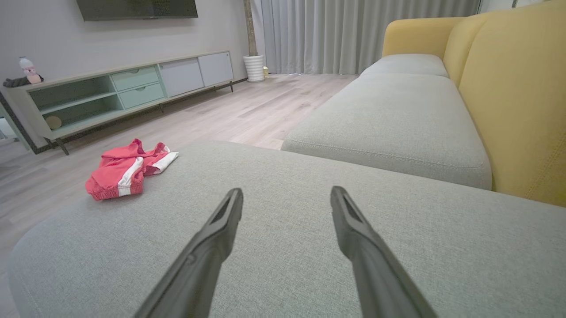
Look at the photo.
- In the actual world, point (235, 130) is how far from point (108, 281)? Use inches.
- ~62in
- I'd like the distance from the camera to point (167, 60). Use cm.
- ~208cm
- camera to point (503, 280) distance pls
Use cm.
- ~21cm
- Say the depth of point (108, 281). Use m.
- ~0.27m
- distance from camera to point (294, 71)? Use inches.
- ~155in
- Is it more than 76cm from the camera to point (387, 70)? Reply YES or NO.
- YES
